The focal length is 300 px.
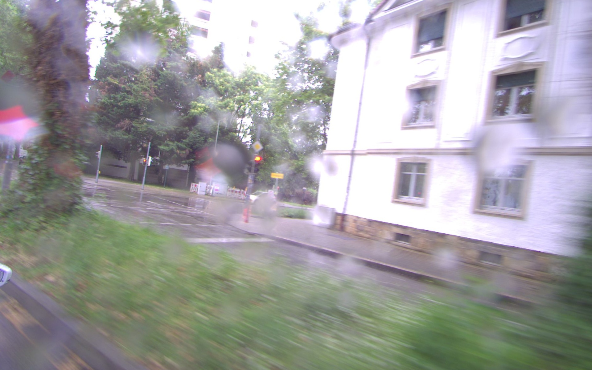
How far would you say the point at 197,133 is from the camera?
33.6 m

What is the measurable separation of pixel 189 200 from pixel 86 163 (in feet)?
92.0

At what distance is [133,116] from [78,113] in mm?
31281

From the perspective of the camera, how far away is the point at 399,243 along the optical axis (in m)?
12.4

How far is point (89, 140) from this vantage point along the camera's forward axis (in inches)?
248

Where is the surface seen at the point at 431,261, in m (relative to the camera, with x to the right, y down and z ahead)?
(4.32, 2.12, 9.78)

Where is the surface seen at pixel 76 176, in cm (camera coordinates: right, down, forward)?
(-438, -32, 604)

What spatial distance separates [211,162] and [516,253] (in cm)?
3439

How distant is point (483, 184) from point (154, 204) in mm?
15389

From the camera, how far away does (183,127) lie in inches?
1376

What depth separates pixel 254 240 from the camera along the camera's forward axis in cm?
1003

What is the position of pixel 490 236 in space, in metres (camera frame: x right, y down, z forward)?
(6.38, 1.36, 10.08)

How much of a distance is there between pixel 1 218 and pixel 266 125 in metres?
32.8

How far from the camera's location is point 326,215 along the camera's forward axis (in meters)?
15.2

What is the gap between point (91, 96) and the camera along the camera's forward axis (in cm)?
595

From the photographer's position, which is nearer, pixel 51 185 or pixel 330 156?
pixel 51 185

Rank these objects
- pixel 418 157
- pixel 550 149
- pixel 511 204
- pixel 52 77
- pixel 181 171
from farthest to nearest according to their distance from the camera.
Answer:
pixel 181 171 → pixel 418 157 → pixel 511 204 → pixel 550 149 → pixel 52 77

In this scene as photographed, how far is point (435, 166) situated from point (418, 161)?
2.38ft

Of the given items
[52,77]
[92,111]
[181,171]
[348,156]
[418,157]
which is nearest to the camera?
[52,77]

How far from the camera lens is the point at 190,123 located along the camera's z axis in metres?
35.9

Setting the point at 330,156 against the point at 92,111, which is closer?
the point at 92,111

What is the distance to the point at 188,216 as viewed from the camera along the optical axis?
532 inches
